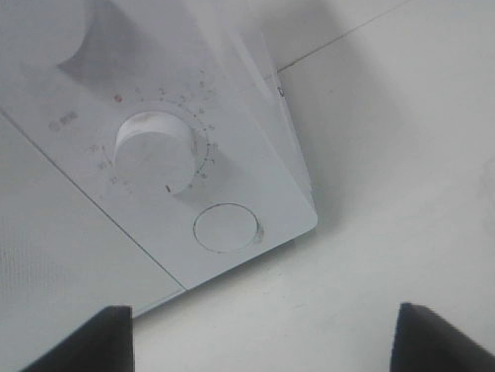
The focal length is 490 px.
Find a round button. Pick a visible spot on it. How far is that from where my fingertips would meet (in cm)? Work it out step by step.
Where the fingertips would meet: pixel (262, 341), depth ≈ 12.0 cm
Round button: pixel (227, 228), depth ≈ 27.0 cm
Forward = object depth - fingertip depth = 27.0 - 12.0 = 15.0 cm
Right of the fingertips ≈ -1.9 cm
Down from the fingertips ≈ -2.3 cm
Distance = √(forward² + right² + down²) = √(15.0² + (-1.9)² + (-2.3)²) = 15.3 cm
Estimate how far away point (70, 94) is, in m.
0.214
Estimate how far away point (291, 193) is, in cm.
26.1
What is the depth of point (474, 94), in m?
0.318
